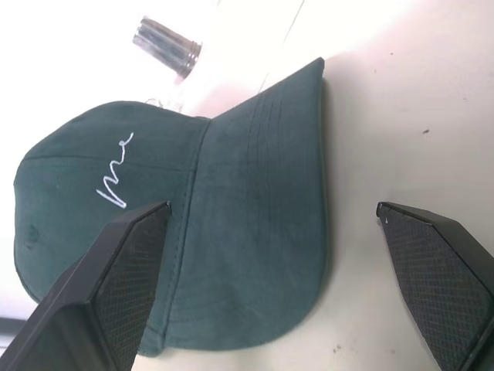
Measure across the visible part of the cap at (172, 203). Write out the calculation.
Real span ≈ 15.2 cm
Edge pixels: (164, 110), (185, 348)
Span in the image = √((185 - 164)² + (348 - 110)²) = 239 px
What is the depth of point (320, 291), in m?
0.126
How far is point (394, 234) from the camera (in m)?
0.092
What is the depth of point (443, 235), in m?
0.070
